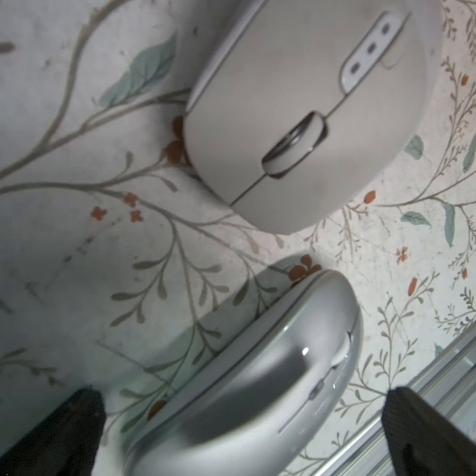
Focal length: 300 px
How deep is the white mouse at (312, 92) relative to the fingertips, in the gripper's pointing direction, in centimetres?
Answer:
1.9 centimetres
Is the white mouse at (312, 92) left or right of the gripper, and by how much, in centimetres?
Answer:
1.8 centimetres right
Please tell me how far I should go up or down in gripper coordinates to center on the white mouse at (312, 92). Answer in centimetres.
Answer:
8.4 centimetres up
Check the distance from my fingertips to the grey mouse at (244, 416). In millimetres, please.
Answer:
10 millimetres
